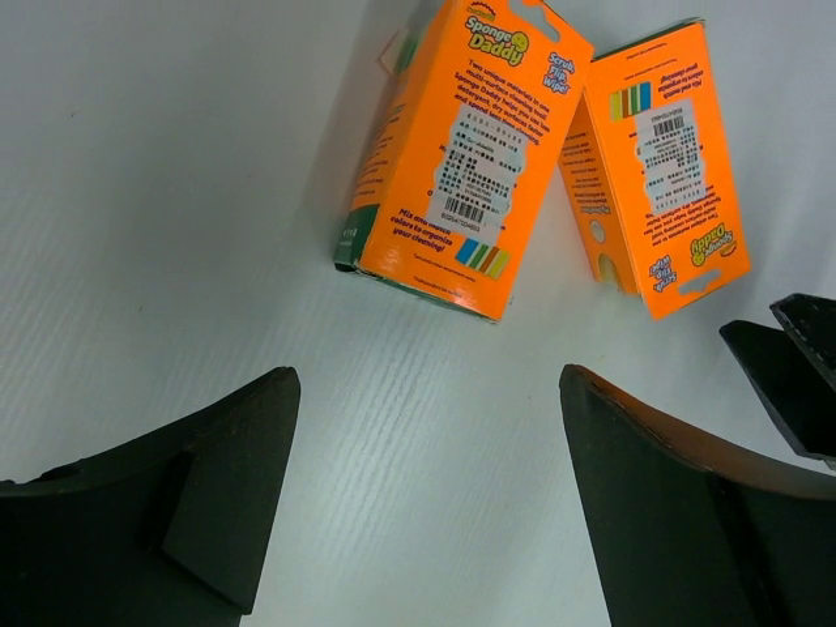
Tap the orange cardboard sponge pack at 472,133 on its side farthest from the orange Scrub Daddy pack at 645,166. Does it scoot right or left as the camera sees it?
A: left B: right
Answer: B
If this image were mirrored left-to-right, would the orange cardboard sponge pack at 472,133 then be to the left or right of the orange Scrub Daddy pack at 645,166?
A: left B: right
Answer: B
